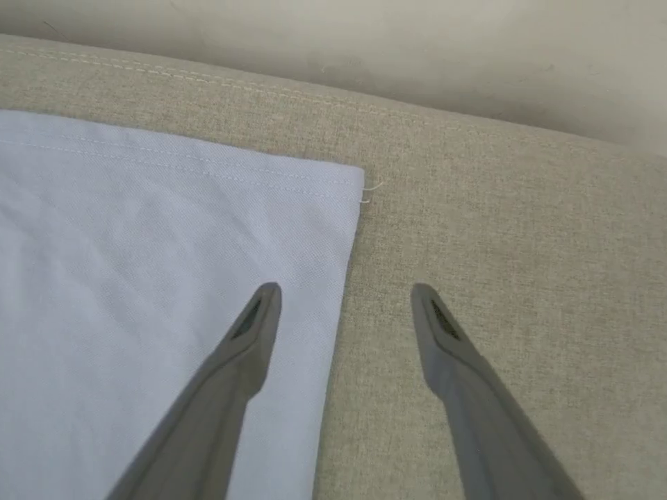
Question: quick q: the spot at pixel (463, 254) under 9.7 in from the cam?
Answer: yes

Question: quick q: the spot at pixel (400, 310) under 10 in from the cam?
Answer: yes

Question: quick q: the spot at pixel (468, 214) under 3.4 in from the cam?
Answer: no

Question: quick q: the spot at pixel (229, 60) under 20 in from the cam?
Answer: yes

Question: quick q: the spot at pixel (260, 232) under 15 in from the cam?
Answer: yes

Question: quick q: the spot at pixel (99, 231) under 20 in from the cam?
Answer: yes

